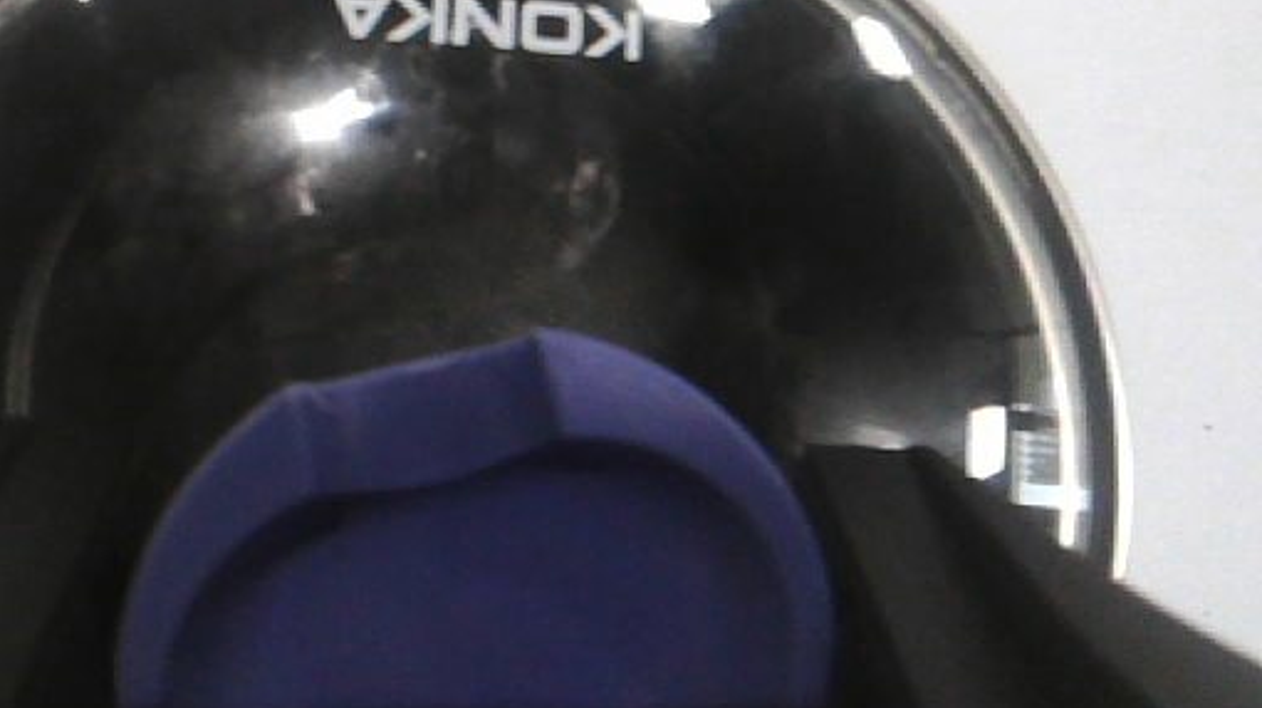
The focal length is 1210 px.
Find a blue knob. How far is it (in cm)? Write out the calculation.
Pixel: (483, 612)
Opposite edges: (129, 605), (832, 605)
Apparent span = 832 - 129 = 703 px
Real span ≈ 5.4 cm
Distance = focal length · real span / apparent span = 1210 · 5.4 / 703 = 9.3 cm
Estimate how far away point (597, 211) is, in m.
0.143
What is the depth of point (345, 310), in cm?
13.8
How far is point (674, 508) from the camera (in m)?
0.094
